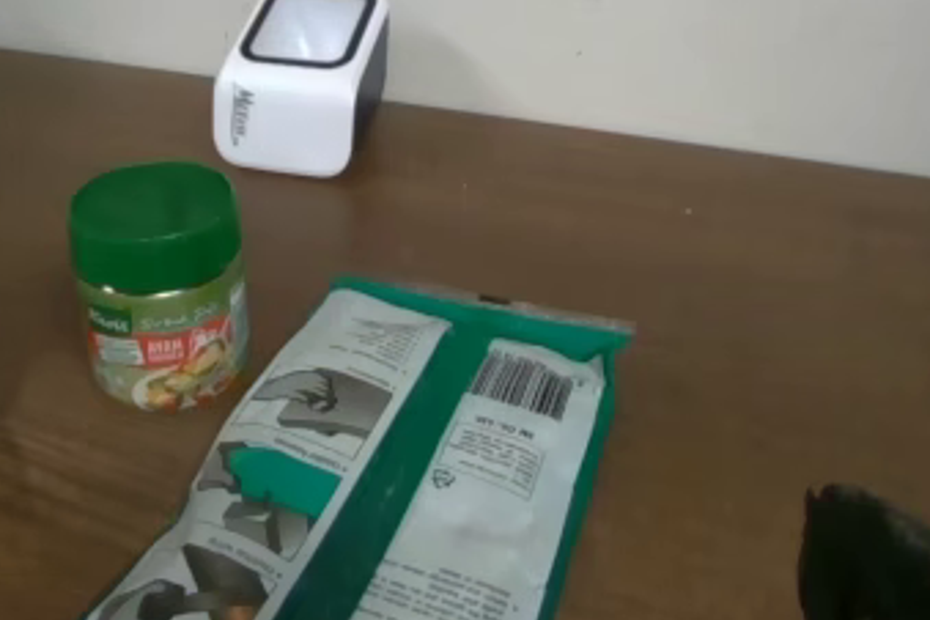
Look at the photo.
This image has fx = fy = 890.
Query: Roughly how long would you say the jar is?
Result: Around 0.098 metres, longest side.
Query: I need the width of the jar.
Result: The jar: about 0.062 metres.
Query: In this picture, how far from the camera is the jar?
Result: Approximately 0.338 metres.
